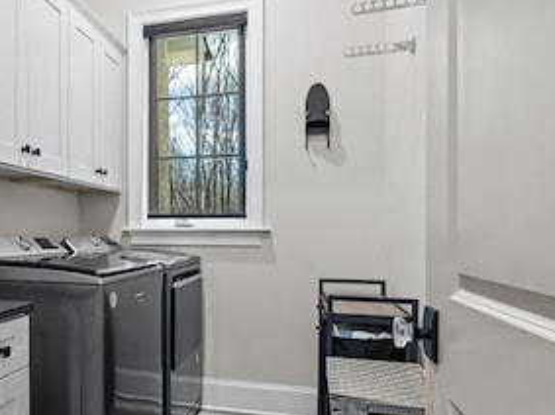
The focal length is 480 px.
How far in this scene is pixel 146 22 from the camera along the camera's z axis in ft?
10.1

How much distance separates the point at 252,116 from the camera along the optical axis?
3010 mm

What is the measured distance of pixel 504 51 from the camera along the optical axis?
2.22 feet

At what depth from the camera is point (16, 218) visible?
2.26 metres

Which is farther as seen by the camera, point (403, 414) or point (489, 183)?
point (403, 414)

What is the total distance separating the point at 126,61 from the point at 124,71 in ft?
0.21

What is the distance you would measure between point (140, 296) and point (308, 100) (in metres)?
1.58

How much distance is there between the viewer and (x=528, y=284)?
0.61 meters

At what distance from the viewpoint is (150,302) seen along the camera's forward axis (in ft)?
6.54

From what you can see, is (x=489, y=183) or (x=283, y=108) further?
(x=283, y=108)

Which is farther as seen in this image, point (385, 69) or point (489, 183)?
point (385, 69)

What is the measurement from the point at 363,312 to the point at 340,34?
1.66m

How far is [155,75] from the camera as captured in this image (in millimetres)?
3131

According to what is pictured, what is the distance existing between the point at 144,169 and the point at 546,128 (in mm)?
2720

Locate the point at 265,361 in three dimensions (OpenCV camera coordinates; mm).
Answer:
(-106, 919, 2896)

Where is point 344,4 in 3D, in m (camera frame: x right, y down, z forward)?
(0.31, -1.13, 3.00)

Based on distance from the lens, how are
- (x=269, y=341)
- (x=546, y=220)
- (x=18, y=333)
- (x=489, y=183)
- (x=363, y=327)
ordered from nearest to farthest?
1. (x=546, y=220)
2. (x=489, y=183)
3. (x=18, y=333)
4. (x=363, y=327)
5. (x=269, y=341)

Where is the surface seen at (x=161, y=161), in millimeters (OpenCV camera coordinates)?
(-788, -301, 3110)

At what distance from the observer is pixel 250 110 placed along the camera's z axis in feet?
9.90

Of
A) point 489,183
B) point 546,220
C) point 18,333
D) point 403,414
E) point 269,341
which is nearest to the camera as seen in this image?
point 546,220

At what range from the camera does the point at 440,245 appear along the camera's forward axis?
0.93 m

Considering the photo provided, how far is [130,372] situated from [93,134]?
143 cm

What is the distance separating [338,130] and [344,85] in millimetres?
253
